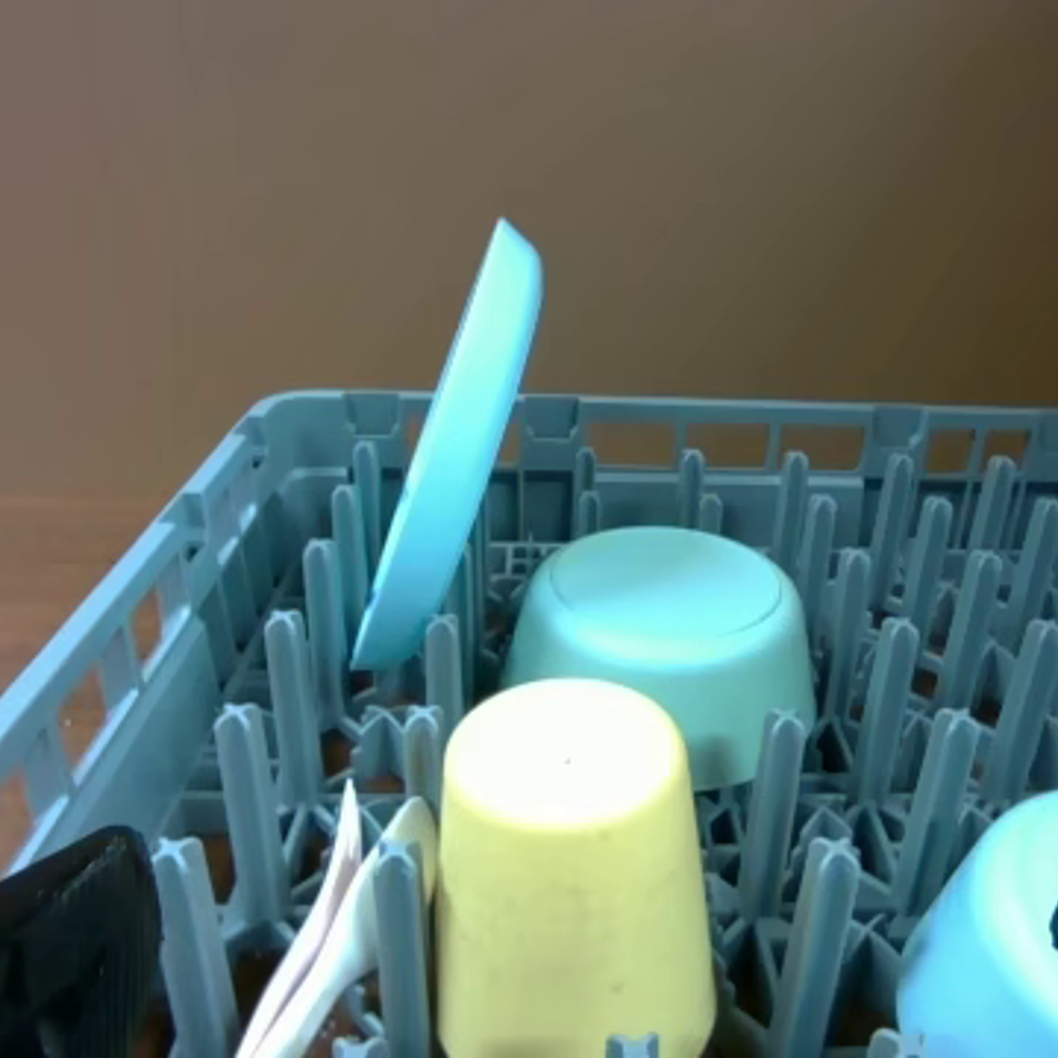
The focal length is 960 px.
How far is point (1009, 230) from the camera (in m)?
0.588
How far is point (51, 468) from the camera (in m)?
0.603
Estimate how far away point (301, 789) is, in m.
0.343
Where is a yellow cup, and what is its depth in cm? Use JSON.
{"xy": [562, 809], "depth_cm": 20.7}
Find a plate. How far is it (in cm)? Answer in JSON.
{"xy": [454, 442], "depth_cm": 29.4}
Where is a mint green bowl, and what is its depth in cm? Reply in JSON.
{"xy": [659, 636], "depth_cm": 31.0}
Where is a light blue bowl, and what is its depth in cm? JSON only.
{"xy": [997, 936], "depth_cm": 21.3}
